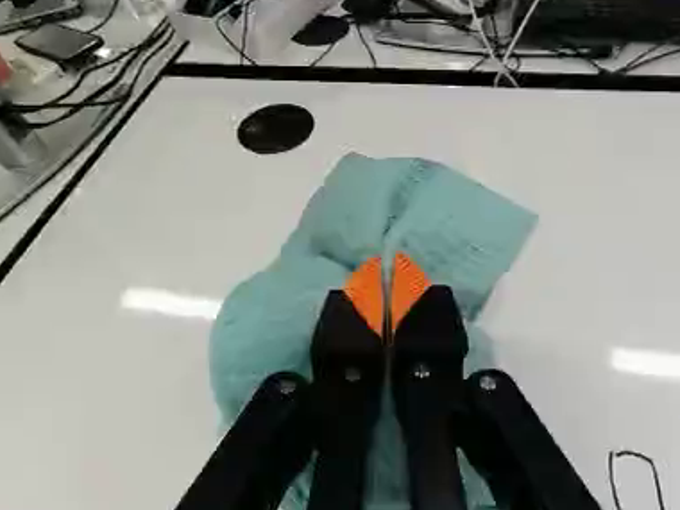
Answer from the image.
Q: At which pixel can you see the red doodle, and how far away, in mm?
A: This image doesn't seem to have a red doodle in it.
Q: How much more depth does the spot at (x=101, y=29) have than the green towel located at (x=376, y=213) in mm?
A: about 545 mm
